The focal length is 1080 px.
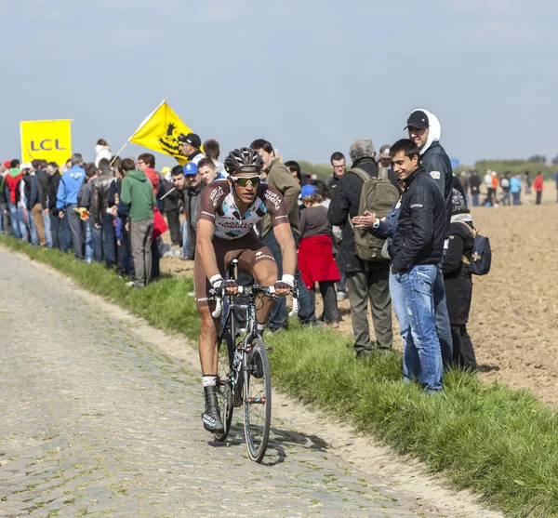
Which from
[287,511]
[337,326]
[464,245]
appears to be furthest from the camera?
[337,326]

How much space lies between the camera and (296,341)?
12.1m

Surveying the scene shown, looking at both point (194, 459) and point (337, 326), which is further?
point (337, 326)

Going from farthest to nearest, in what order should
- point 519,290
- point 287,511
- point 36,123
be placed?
point 36,123 > point 519,290 > point 287,511

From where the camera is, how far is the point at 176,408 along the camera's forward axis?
984 centimetres

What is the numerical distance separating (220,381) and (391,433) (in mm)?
1429

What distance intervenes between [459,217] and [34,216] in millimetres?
20262

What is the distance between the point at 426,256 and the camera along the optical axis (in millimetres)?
8875

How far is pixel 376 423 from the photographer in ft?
29.2

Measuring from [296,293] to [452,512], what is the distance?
180 centimetres

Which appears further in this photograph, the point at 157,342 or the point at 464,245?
the point at 157,342

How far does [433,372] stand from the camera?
354 inches

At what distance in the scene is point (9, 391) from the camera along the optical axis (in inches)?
411

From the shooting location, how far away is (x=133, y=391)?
10.6 m

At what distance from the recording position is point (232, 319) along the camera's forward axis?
838 cm

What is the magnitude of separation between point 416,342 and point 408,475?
4.85 ft

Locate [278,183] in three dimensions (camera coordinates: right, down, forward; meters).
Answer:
(-0.01, -0.89, 12.74)

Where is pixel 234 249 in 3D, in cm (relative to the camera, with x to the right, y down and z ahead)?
(-34, -7, 837)

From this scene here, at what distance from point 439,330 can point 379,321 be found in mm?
1675

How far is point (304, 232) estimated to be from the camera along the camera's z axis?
14.8 m

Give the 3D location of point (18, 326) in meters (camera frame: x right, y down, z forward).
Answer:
(-3.66, 0.95, 15.20)

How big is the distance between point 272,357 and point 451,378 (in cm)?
288
